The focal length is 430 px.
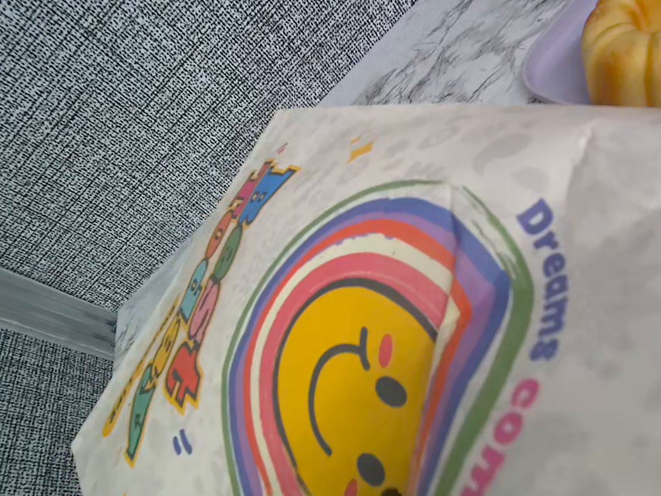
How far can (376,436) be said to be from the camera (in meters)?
0.091

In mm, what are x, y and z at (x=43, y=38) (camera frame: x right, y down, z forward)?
(-258, -179, 450)

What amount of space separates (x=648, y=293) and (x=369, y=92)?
0.414 m

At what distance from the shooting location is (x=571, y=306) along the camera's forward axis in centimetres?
6.3

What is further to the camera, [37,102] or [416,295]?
[37,102]

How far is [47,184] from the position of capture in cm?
52.7

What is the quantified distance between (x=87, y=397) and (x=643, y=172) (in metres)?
0.639

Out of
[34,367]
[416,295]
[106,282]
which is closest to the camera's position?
[416,295]

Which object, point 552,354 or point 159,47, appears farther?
point 159,47

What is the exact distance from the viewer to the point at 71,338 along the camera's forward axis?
59.9 centimetres

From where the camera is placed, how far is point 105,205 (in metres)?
0.556

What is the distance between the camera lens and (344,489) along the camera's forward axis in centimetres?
9.2

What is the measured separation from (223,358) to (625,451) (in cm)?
12.1

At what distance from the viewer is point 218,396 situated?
14.0 centimetres

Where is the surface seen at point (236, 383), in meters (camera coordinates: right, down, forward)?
(-0.027, 0.039, 0.134)

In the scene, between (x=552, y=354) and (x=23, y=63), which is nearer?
(x=552, y=354)

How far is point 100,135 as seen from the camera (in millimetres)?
511

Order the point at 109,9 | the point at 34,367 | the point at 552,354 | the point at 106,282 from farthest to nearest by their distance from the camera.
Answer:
the point at 106,282, the point at 34,367, the point at 109,9, the point at 552,354

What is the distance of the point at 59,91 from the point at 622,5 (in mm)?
496

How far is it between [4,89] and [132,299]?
0.785 feet

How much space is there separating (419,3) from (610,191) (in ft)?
1.494

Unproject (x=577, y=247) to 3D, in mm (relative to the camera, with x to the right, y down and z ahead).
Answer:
(44, 0, 69)

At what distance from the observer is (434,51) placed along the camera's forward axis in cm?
39.4
